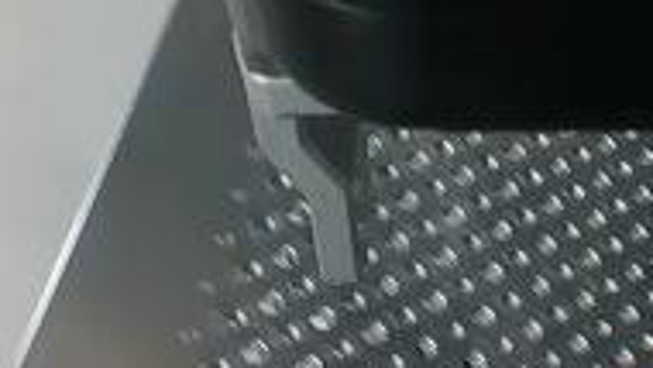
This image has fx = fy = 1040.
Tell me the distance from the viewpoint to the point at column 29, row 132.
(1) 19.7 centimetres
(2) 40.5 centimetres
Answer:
2
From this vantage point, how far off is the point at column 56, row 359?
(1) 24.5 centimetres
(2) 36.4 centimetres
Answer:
2
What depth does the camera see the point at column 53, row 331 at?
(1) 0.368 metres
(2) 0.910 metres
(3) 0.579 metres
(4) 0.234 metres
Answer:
1
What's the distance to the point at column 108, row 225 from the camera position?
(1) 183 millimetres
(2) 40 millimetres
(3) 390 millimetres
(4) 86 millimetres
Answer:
3
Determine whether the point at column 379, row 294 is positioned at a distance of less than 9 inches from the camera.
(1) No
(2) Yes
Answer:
1
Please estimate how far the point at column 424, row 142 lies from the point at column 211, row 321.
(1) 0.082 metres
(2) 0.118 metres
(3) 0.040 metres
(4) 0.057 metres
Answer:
2
